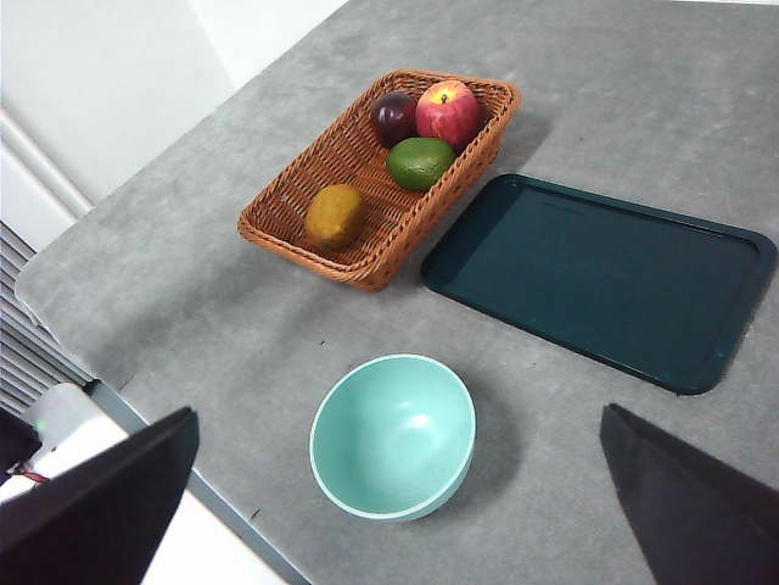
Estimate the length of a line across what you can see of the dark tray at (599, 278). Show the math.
Actual size ≈ 26.7 cm
Edge pixels: (466, 209), (748, 326)
Size in the image = √((748 − 466)² + (326 − 209)²) = 305 px
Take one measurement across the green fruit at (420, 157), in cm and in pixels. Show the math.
Actual size ≈ 6.2 cm
Edge pixels: (396, 182), (439, 139)
Size in the image = √((439 − 396)² + (182 − 139)²) = 61 px
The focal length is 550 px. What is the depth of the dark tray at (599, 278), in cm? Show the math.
Distance from the camera = focal length × actual size ÷ size in the image = 550 × 26.7 ÷ 305 = 48.1 cm
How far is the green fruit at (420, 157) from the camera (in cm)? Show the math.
Distance from the camera = focal length × actual size ÷ size in the image = 550 × 6.2 ÷ 61 = 55.9 cm
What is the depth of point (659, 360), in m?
0.409
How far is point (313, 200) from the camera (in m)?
0.571
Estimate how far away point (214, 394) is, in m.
0.515
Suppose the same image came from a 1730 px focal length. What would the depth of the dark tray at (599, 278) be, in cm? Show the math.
Distance from the camera = focal length × actual size ÷ size in the image = 1730 × 26.7 ÷ 305 = 151.4 cm
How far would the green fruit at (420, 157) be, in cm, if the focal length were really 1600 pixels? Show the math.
Distance from the camera = focal length × actual size ÷ size in the image = 1600 × 6.2 ÷ 61 = 162.6 cm
